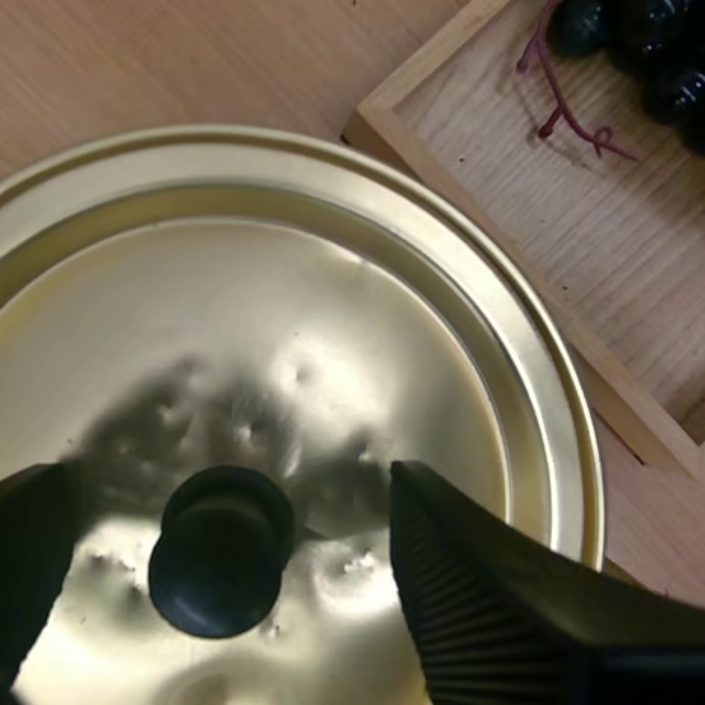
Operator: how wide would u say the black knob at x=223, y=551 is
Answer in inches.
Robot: 0.9 inches
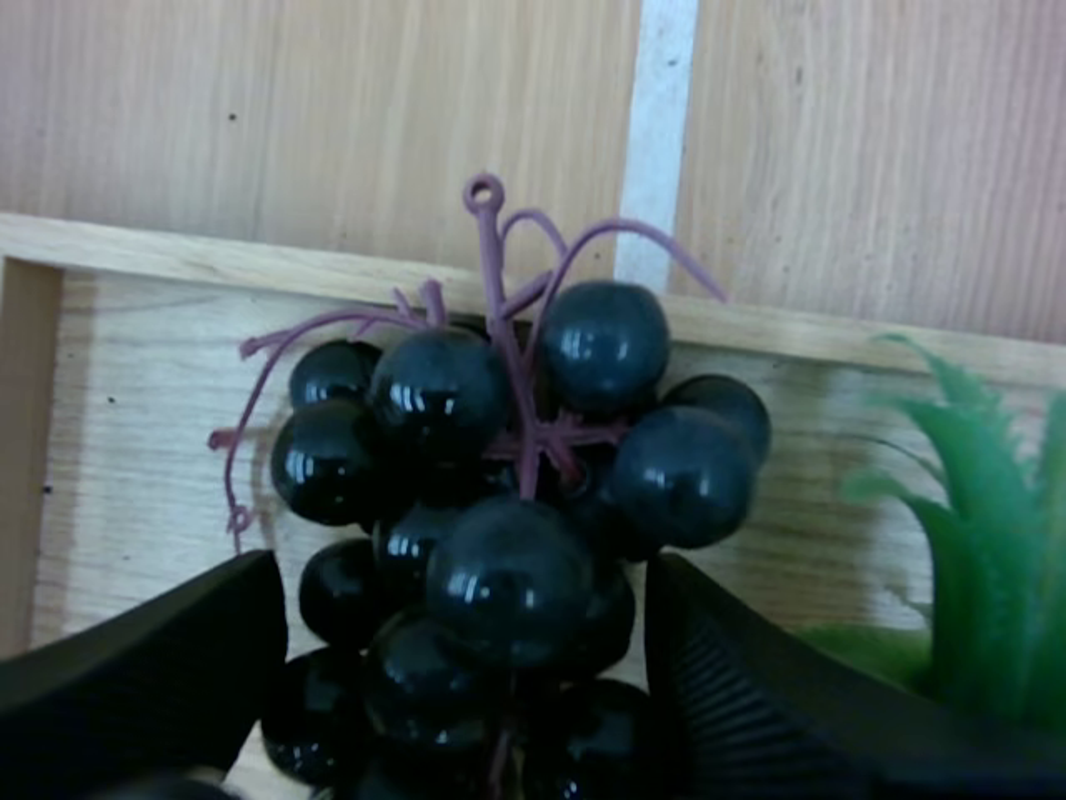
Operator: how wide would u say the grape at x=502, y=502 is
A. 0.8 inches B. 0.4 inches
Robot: A. 0.8 inches
